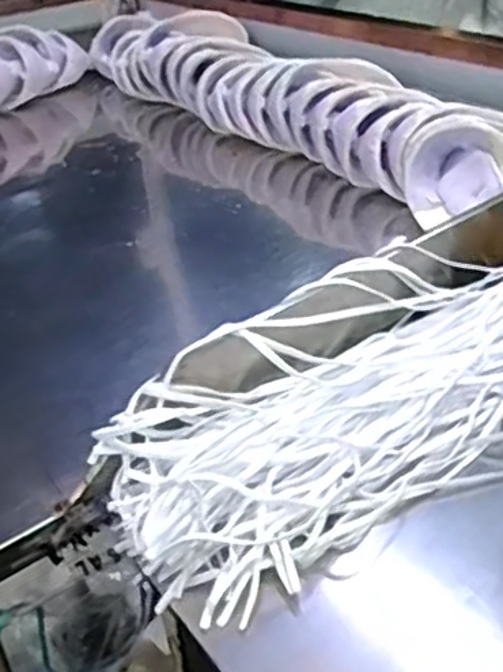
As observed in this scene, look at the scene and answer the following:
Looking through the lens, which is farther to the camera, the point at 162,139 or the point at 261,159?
the point at 162,139

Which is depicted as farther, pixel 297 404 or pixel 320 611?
pixel 297 404

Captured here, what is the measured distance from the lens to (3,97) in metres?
1.550

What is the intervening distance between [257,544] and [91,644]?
0.833 metres

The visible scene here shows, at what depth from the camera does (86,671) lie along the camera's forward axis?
1327mm

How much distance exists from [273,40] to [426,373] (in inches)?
36.45

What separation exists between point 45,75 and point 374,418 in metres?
1.202

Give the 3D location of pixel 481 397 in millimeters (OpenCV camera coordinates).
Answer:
(193, 52, 663)

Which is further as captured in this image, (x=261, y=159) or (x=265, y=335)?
(x=261, y=159)

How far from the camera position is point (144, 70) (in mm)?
1451

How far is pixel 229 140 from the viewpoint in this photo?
131.2cm

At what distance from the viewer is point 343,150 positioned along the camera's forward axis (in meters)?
1.071

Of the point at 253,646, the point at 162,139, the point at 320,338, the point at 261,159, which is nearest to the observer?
the point at 253,646

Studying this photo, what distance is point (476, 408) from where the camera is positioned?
25.87 inches

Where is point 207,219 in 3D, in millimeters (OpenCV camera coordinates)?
(-59, -156, 1056)

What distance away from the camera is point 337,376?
0.660m

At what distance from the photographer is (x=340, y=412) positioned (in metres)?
0.630

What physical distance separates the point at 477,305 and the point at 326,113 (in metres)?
0.475

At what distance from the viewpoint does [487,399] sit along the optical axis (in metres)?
0.663

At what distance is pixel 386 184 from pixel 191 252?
0.275 m

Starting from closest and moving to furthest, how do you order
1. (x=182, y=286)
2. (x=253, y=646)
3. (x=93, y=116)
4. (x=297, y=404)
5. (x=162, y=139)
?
1. (x=253, y=646)
2. (x=297, y=404)
3. (x=182, y=286)
4. (x=162, y=139)
5. (x=93, y=116)

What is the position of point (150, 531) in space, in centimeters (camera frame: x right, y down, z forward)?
(-6.8, 13.1, 55.6)

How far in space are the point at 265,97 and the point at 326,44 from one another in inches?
11.13
